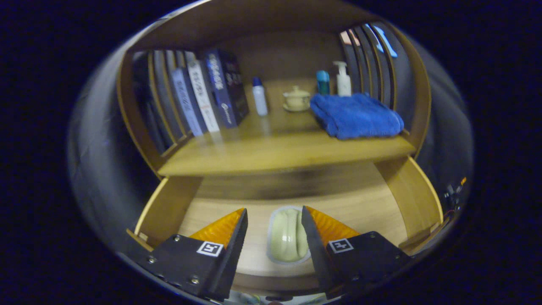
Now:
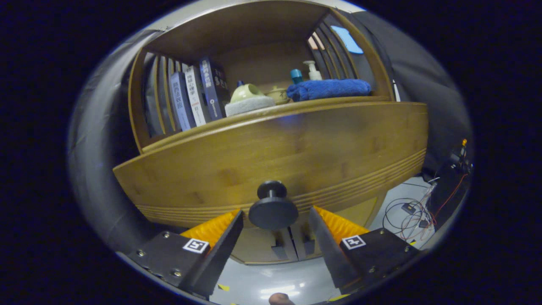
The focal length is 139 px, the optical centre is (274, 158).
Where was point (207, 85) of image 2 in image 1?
[218, 87]
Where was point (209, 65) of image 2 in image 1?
[218, 59]
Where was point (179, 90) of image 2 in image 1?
[184, 90]
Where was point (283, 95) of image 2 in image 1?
[304, 101]
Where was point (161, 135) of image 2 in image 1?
[171, 149]
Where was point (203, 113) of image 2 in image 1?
[214, 117]
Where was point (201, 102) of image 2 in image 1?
[211, 103]
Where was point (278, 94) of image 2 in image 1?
[299, 100]
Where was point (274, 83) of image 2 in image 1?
[295, 80]
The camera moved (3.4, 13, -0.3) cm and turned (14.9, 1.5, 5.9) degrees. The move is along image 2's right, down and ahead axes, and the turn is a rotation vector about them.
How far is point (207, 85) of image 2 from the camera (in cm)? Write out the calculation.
Match in image 1: (218, 87)
Lens distortion: too large to triangulate
Depth by eye ≈ 30.6 cm
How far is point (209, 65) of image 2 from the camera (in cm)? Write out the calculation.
Match in image 1: (218, 59)
Lens distortion: too large to triangulate
Depth by eye ≈ 28.2 cm
